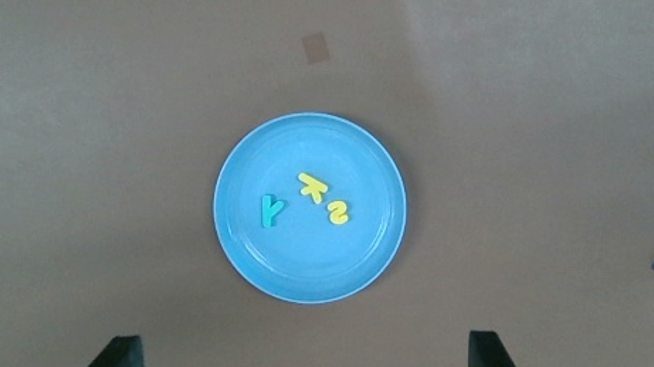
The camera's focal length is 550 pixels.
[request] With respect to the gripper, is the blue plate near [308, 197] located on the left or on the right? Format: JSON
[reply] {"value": "left"}
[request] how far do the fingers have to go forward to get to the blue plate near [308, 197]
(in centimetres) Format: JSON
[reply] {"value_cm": 41.4}
